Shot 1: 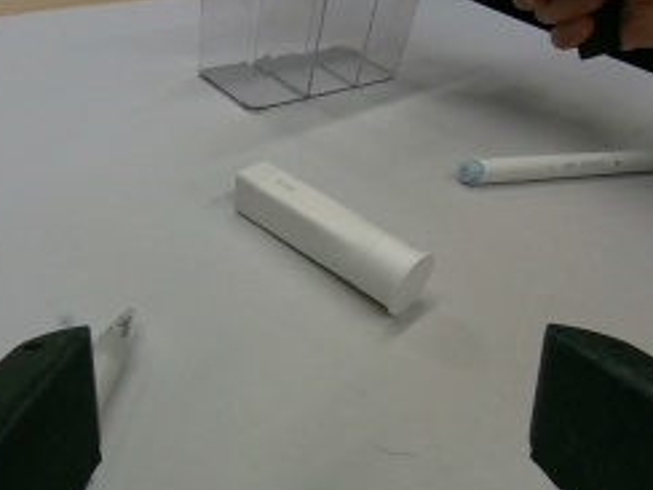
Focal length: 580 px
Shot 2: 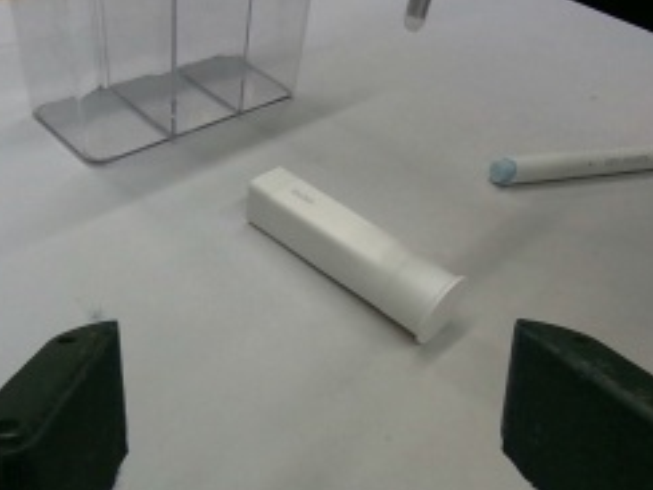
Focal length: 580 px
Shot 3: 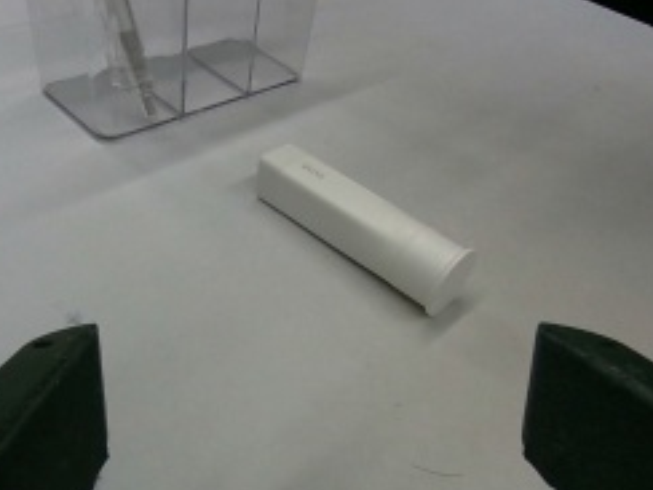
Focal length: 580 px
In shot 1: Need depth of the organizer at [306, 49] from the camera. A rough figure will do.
Close to 33 centimetres.
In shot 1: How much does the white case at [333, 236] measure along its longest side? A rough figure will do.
9 centimetres, roughly.
